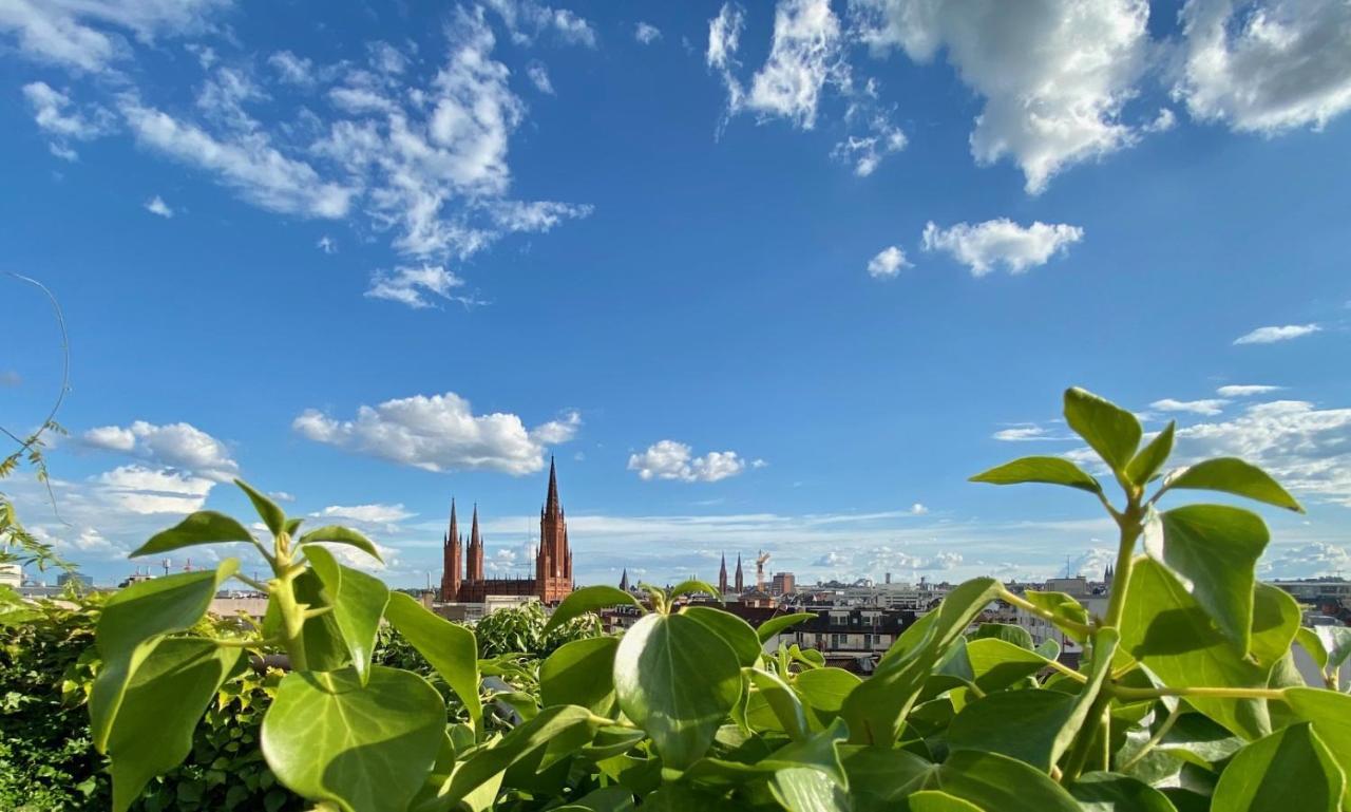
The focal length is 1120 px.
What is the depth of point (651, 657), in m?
0.529
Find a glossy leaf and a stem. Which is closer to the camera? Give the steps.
Glossy leaf: at (676, 684), depth ≈ 51.7 cm
Stem: at (1043, 612), depth ≈ 58.5 cm
Depths: 51.7 < 58.5
Closer: glossy leaf
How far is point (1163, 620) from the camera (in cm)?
52.4
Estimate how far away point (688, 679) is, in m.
0.518
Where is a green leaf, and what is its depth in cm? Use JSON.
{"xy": [144, 633], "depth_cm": 48.1}
